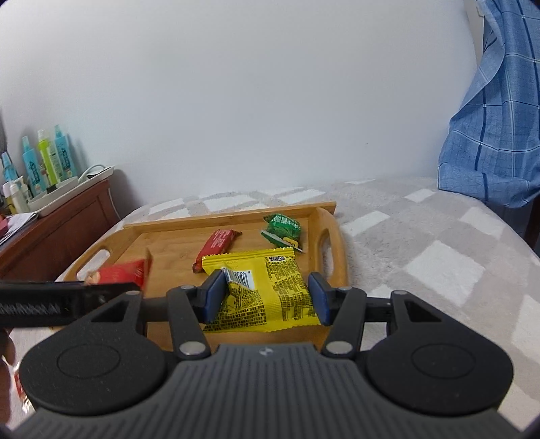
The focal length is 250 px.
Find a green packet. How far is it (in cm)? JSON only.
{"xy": [282, 226], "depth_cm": 29.7}
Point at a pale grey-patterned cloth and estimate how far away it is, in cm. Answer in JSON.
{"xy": [422, 239], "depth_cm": 28.0}
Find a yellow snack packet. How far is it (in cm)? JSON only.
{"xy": [269, 296], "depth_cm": 12.6}
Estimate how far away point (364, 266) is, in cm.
25.9
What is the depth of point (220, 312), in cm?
12.2
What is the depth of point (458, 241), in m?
0.261
